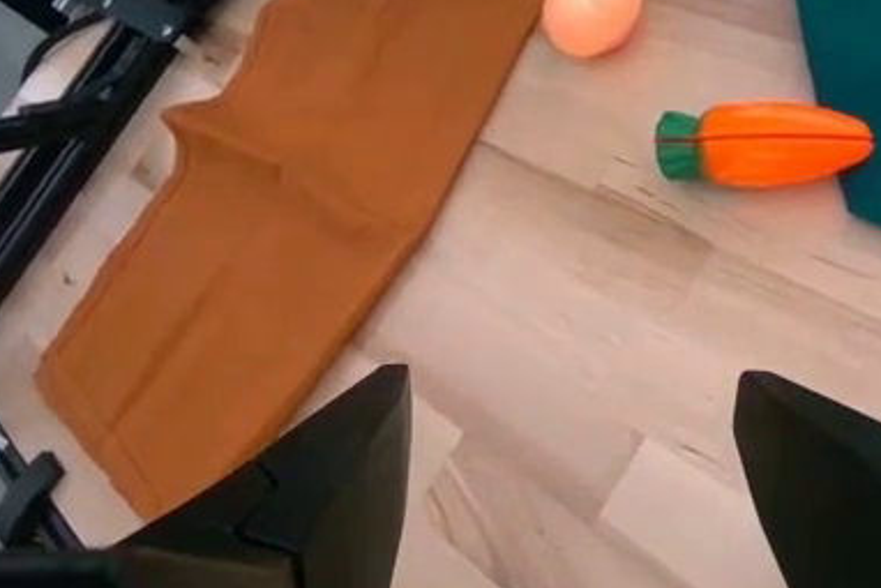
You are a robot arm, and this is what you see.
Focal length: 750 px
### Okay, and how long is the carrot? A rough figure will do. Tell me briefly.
9 cm, roughly.

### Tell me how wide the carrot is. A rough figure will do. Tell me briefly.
About 4 cm across.

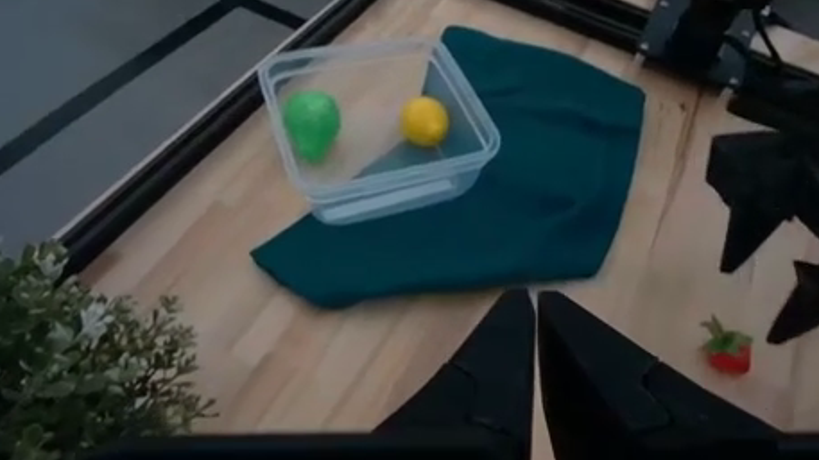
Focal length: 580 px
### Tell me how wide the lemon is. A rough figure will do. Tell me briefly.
About 4 cm across.

